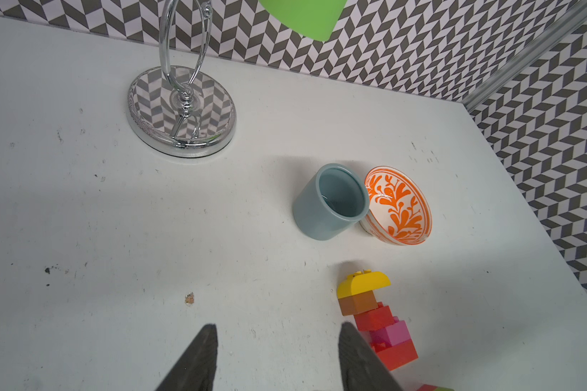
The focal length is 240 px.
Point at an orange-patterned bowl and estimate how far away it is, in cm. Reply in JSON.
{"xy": [398, 223], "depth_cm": 37.6}
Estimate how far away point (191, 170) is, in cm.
31.8
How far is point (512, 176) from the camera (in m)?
0.668
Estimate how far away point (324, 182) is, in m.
0.322
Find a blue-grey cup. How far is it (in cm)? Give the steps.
Position in the image: (324, 215)
Opposite edges: (302, 232), (357, 177)
Size in pixels = √((357 - 302)² + (232 - 177)²) = 78 px
True size ≈ 9.8 cm
Depth = focal length · true size / size in pixels = 240 · 9.8 / 78 = 30.2 cm
